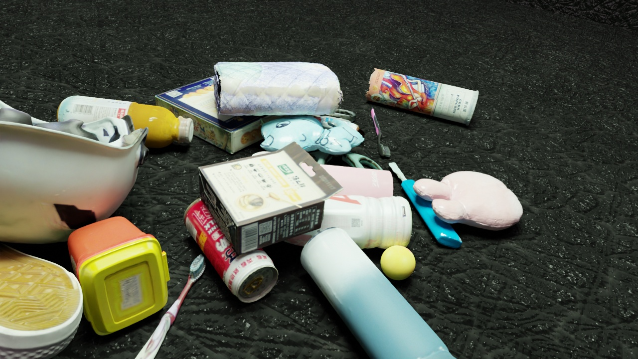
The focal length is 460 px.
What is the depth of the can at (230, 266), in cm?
51.4
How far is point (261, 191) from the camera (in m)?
0.488
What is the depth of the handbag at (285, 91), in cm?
74.4
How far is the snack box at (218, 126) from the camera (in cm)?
80.7
